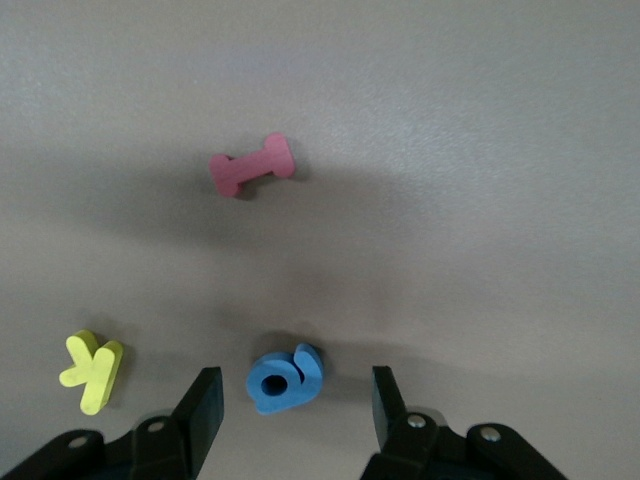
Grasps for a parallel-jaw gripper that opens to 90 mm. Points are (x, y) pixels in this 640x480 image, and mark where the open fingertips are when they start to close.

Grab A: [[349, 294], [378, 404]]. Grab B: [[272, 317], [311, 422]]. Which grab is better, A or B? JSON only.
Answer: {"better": "B", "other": "misses"}

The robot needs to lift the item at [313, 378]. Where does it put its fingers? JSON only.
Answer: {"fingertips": [[267, 325], [306, 418]]}

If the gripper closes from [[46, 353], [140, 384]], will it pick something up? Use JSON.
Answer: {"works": true}

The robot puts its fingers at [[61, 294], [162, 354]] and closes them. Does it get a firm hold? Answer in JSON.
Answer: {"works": false, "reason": "slips"}

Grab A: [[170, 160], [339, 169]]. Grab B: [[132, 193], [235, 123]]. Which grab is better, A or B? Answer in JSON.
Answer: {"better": "A", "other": "slips"}

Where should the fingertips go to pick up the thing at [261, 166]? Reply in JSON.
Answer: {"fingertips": [[175, 139], [332, 192]]}

